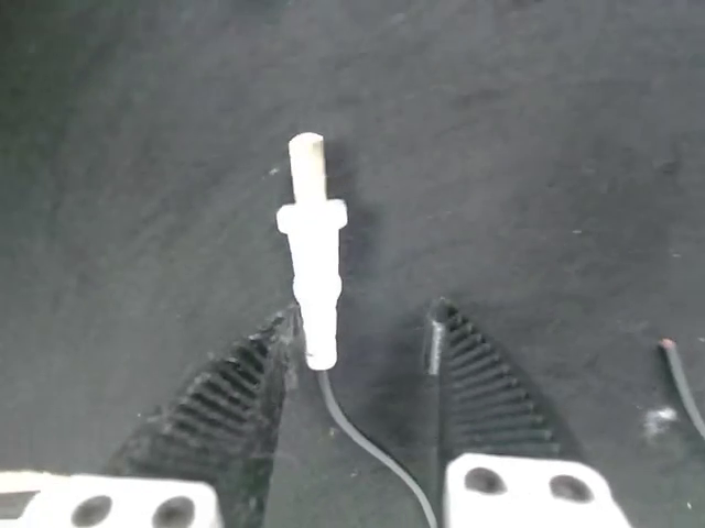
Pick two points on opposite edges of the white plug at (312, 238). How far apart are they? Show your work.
Actual size ≈ 6.2 cm
Opposite edges: (312, 133), (312, 369)
Apparent size = 369 - 133 = 236 px
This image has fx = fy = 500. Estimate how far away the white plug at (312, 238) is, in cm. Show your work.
Distance = focal length × actual size / apparent size = 500 × 6.2 / 236 = 13.1 cm
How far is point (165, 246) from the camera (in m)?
0.127
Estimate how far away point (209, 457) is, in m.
0.084
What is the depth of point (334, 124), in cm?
11.9
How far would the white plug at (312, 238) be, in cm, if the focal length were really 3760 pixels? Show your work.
Distance = focal length × actual size / apparent size = 3760 × 6.2 / 236 = 98.8 cm
